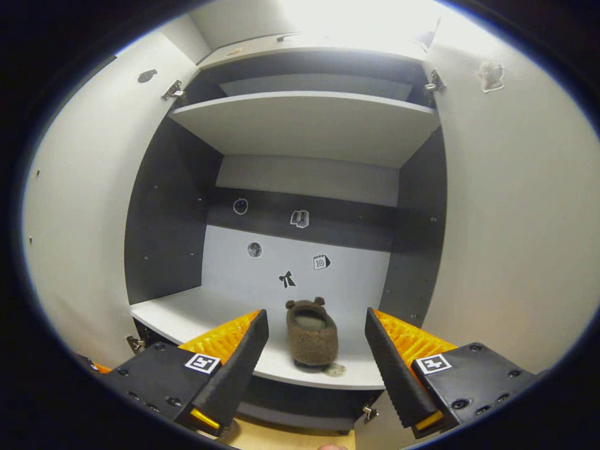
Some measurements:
camera-to-shelf near (x=199, y=315) distance - 337 mm
distance from camera to the spot at (x=234, y=139) - 427 mm
viewer distance to the spot at (x=294, y=309) - 311 mm
depth to the spot at (x=340, y=240) - 455 mm
estimated depth of the spot at (x=302, y=235) - 473 mm
farther item, the spot at (x=373, y=185) vs the spot at (x=300, y=337) - the spot at (x=373, y=185)
range to the spot at (x=344, y=292) - 441 mm
